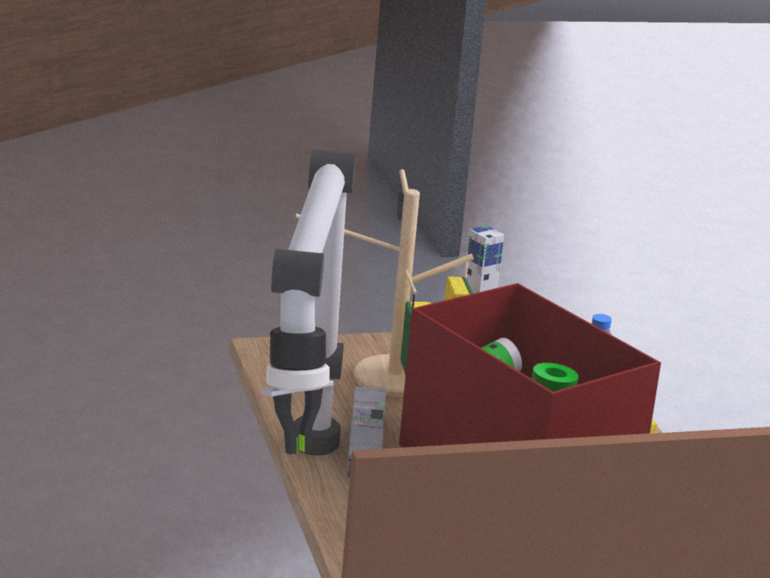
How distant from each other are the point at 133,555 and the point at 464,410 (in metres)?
1.20

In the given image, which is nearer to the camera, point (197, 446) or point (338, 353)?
point (338, 353)

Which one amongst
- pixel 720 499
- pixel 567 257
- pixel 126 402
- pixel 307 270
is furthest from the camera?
pixel 567 257

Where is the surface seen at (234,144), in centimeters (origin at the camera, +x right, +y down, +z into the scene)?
(-48.2, -46.3, 570.5)

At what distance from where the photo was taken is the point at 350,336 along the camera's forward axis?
9.681 ft

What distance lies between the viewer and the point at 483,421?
245.0 cm

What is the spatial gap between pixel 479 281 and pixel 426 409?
0.41 m

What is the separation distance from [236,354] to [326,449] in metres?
0.35

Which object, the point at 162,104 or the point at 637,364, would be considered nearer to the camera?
the point at 637,364

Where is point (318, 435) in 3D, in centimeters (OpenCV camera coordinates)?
(-9.5, 21.0, 255.7)

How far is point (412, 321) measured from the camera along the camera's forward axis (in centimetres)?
253.9

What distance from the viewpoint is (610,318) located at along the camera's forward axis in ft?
9.03

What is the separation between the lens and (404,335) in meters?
2.73

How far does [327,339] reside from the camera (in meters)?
2.50

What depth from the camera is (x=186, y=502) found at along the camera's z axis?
3.66m

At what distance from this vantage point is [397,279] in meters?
2.74

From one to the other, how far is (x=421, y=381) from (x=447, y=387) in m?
0.06
